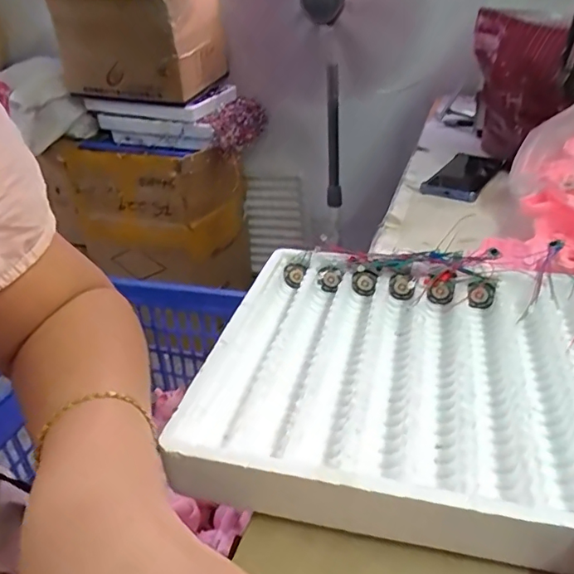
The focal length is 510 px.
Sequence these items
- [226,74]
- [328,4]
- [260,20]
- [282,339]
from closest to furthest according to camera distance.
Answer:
1. [282,339]
2. [328,4]
3. [260,20]
4. [226,74]

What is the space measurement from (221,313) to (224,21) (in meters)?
0.799

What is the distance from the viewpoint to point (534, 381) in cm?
37.1

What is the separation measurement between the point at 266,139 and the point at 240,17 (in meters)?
0.364

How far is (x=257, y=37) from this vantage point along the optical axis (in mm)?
1278

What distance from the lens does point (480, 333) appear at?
0.415 metres

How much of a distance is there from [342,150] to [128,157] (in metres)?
0.573

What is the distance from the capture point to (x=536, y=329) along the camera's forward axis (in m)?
0.414

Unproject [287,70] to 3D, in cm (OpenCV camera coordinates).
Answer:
(0.1, -54.6, 126.2)

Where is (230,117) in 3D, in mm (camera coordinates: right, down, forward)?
(-158, -473, 1410)

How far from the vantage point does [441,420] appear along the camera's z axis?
0.336m

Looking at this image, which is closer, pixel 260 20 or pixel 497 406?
pixel 497 406

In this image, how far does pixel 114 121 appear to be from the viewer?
1.391 m

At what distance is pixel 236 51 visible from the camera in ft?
4.555

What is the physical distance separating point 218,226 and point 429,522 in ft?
3.748

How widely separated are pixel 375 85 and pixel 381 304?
86.2 centimetres

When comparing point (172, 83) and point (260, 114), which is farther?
point (260, 114)

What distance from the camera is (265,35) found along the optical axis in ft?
4.109

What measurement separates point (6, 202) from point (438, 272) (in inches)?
13.00

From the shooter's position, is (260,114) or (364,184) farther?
(260,114)

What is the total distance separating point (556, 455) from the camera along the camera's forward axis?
1.020 ft

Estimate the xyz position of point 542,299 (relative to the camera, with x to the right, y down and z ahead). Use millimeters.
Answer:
(212, 10, 416)

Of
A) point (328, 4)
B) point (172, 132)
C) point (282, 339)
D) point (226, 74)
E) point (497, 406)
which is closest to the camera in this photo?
point (497, 406)
